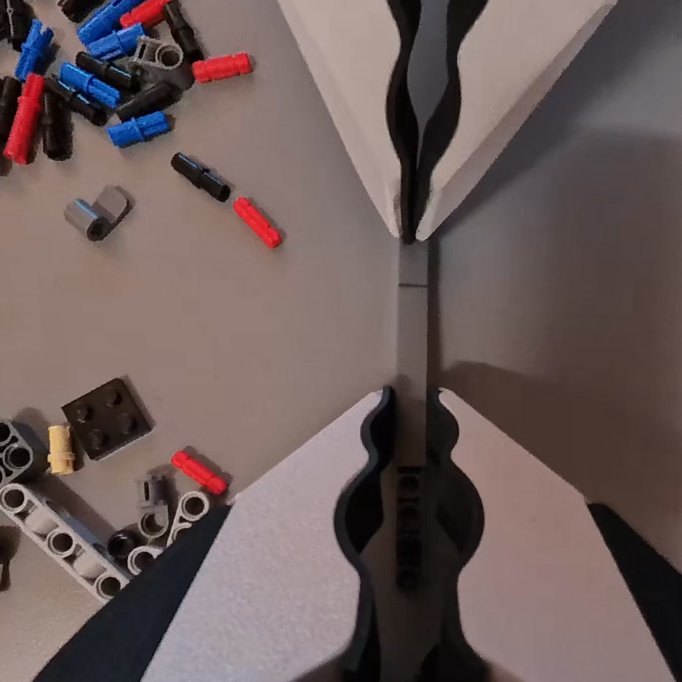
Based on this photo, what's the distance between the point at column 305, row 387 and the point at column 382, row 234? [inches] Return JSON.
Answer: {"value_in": 1.9}
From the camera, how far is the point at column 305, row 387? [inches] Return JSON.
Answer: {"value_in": 6.1}
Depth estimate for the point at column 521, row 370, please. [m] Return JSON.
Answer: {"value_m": 0.154}
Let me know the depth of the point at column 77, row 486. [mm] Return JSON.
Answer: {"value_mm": 152}
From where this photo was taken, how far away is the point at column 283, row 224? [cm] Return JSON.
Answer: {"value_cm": 16.9}
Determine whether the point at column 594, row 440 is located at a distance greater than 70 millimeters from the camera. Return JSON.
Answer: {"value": true}
